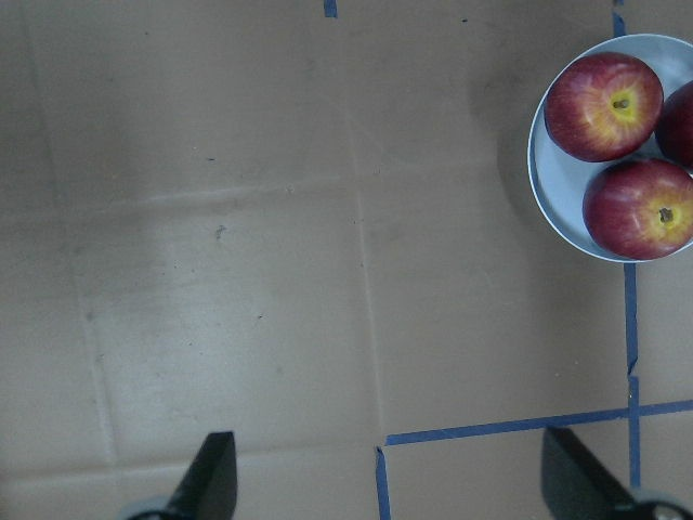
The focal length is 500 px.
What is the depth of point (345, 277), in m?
0.436
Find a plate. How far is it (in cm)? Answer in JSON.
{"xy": [559, 178], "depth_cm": 42.0}
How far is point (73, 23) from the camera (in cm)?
40.3
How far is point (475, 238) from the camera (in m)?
0.434
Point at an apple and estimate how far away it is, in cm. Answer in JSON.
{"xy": [604, 102], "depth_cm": 35.1}
